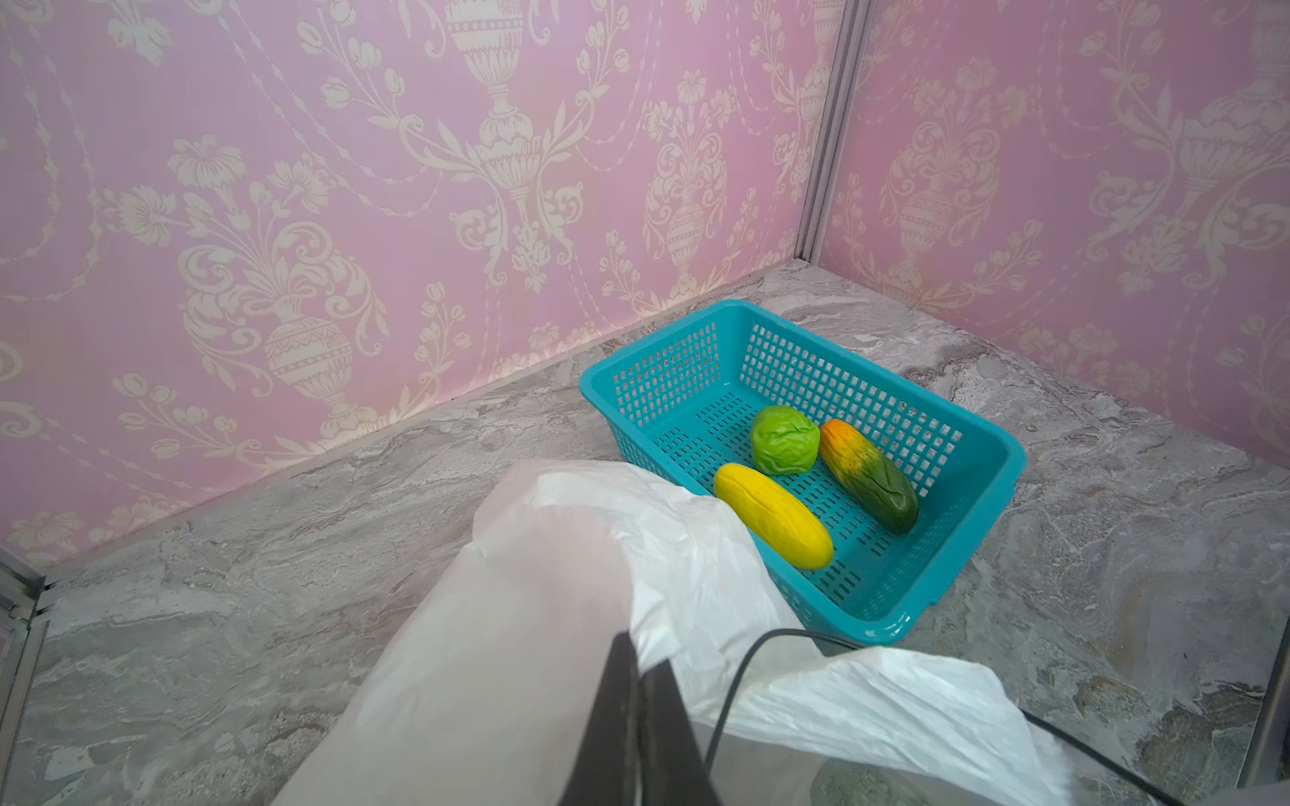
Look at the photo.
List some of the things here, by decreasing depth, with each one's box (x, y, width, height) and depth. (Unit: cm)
1. teal plastic basket: [580, 301, 446, 342]; 59.1 cm
2. green cabbage: [750, 406, 70, 69]; 47.3 cm
3. yellow cucumber: [714, 463, 120, 107]; 41.3 cm

